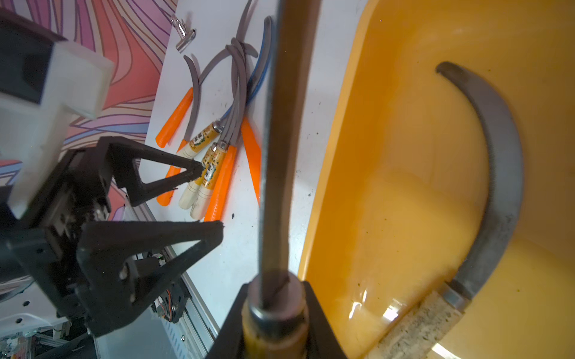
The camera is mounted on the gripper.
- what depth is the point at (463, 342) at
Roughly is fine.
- approximately 14 cm
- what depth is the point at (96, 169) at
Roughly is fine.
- approximately 15 cm
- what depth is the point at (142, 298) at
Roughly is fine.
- approximately 13 cm
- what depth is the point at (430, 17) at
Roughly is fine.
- approximately 16 cm
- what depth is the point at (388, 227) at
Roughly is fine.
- approximately 18 cm
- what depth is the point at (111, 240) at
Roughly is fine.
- approximately 11 cm
